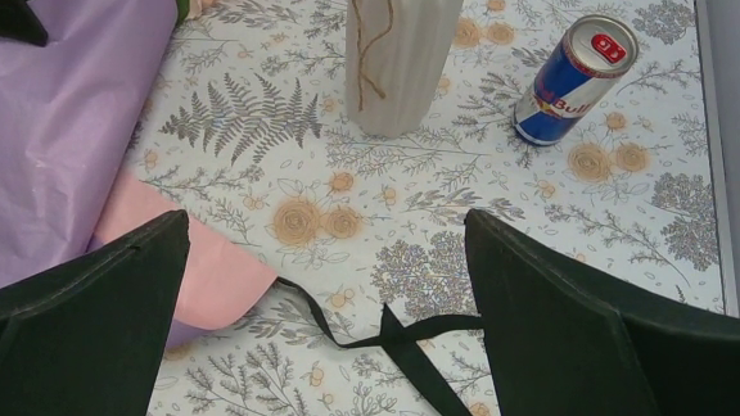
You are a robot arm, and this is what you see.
**Question:** If you crop this photo from the bottom edge upward, is the can at column 576, row 78 the last of the two to be cut away, compared with the vase at column 413, row 10?
A) no
B) yes
**Answer:** A

**Question:** If a sheet slid horizontally across the camera's lens and covered the can at column 576, row 78 before the vase at column 413, row 10, which side did it come in from, right or left?
A) left
B) right
**Answer:** B

**Question:** From the viewpoint of someone standing in front of the camera but facing away from the lens, on which side, left or right, does the vase at column 413, row 10 sit relative to the can at column 576, row 78?
A) right
B) left
**Answer:** B

